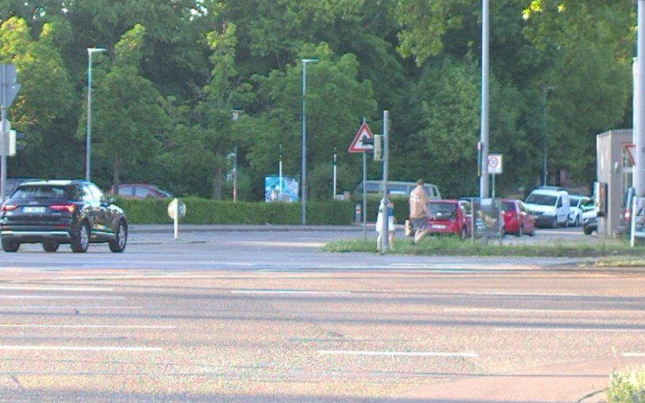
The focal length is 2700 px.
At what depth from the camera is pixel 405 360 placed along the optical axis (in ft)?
81.9

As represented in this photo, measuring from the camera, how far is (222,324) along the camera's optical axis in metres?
28.6

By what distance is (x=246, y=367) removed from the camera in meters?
23.7

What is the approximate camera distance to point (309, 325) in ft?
94.0

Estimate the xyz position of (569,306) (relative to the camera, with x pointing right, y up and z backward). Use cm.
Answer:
(294, -125, -3244)

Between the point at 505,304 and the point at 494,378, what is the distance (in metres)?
9.62

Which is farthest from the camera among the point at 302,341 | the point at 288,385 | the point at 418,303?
the point at 418,303

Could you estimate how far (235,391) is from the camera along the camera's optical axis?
67.8 feet

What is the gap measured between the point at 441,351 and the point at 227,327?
9.77ft

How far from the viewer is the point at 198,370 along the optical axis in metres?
23.0

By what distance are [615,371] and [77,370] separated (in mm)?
4868

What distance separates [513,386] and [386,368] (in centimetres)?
202

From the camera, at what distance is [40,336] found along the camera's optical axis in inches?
1034

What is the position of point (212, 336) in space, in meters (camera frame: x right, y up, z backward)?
(-1.09, -1.32, -26.68)

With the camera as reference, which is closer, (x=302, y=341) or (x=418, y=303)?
(x=302, y=341)

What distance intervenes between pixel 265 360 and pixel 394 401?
12.6 feet

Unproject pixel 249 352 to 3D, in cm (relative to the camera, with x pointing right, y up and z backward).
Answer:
(-68, -139, -2499)

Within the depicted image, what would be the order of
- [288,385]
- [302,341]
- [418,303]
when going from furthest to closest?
1. [418,303]
2. [302,341]
3. [288,385]

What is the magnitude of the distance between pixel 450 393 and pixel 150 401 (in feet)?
9.35

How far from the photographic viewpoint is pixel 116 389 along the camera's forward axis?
2078 centimetres

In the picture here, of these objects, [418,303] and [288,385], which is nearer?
[288,385]

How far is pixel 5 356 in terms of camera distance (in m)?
23.9
